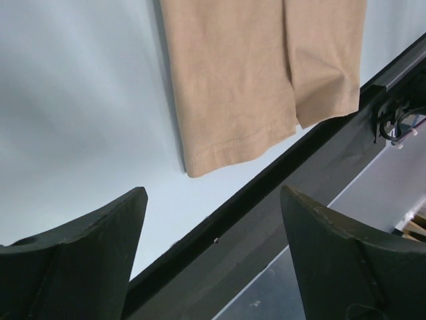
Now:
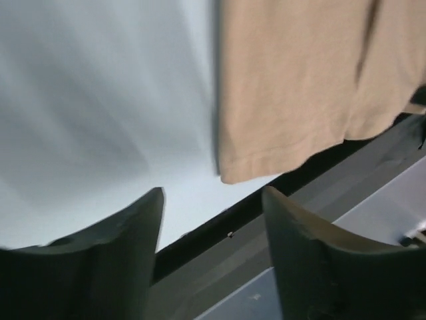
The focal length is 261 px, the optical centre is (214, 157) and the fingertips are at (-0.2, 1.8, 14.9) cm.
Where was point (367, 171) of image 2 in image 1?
[332, 167]
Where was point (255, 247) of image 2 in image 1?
[243, 250]
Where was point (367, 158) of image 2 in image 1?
[328, 155]
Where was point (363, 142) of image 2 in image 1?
[321, 138]
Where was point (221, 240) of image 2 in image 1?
[208, 246]
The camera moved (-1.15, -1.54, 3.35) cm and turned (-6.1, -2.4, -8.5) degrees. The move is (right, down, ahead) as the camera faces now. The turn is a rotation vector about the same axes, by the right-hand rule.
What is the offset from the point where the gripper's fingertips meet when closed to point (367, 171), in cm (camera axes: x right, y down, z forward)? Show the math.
Same point in image 1: (332, 167)
Lens distortion: small
Without the rotation = (332, 167) rotated by (6.1, 2.4, 8.5) degrees = (344, 158)
Shift in x = 344 - 367 = -23 px
Pixels from centre = 344 - 214 = 130 px
Depth = (focal length · move right - pixels from centre · move ahead) / shift = (261 · (-1.15) - 130 · 3.35) / (-23) = (-300.15 - 435.5) / (-23) = -735.65 / (-23) = 32.0 cm
Right of the camera ≈ 19.0 cm
Down from the camera ≈ 1.7 cm
Offset = (right, down, depth) - fingertips = (19.0, 1.7, 32.0) - (-0.2, 1.8, 14.9) = (19.2, -0.1, 17.1) cm
Between the fingers? no
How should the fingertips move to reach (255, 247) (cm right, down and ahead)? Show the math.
Same point in image 1: (243, 250)
Lens distortion: small
Without the rotation = (243, 250) rotated by (6.1, 2.4, 8.5) degrees = (241, 224)
Shift in y = 224 - 247 = -23 px
Pixels from centre = 224 - 157 = 67 px
Depth = (focal length · move down - pixels from centre · move ahead) / shift = (261 · (-1.54) - 67 · 3.35) / (-23) = (-401.94 - 224.45) / (-23) = -626.39 / (-23) = 27.2 cm
Right of the camera = (x - centre x) · depth / focal length = (255 - 214) · 27.2 / 261 = 4.3 cm
Down from the camera = (y - centre y) · depth / focal length = (247 - 157) · 27.2 / 261 = 9.4 cm
Offset = (right, down, depth) - fingertips = (4.3, 9.4, 27.2) - (-0.2, 1.8, 14.9) = (4.5, 7.6, 12.3) cm
Between the fingers? no
